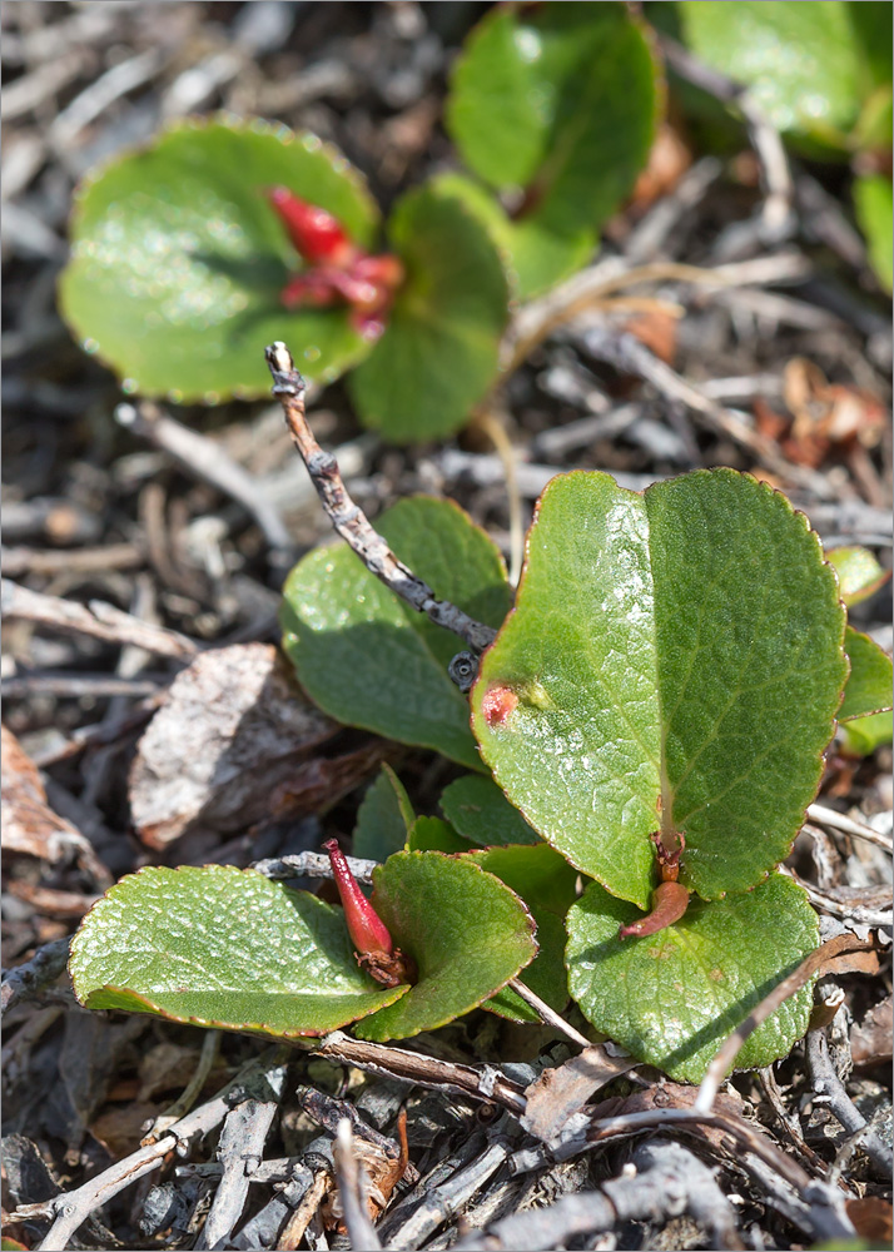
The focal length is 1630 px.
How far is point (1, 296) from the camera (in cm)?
11.8
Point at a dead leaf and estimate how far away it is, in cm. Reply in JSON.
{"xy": [222, 744], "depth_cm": 8.8}
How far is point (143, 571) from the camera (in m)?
0.105
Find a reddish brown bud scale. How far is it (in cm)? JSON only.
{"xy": [357, 908], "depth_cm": 7.3}
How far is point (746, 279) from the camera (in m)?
0.111
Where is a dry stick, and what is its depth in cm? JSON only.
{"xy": [356, 515], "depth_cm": 7.9}
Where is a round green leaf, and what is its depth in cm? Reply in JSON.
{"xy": [664, 676], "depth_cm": 7.5}
